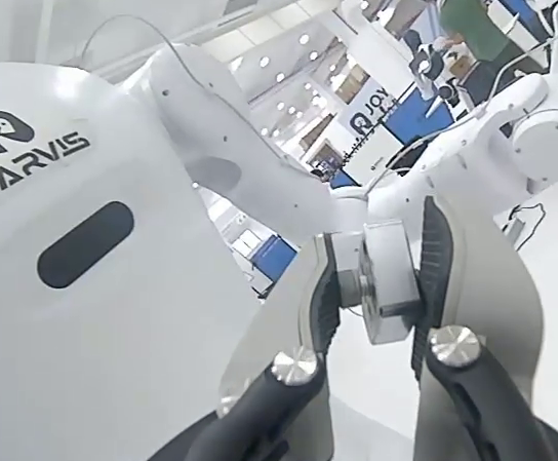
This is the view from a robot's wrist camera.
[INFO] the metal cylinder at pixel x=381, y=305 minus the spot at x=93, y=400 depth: -192 mm
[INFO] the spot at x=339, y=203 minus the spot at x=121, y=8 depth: -4306 mm
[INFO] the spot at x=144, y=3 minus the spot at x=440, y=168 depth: 4502 mm
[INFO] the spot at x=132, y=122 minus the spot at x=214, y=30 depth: -5418 mm
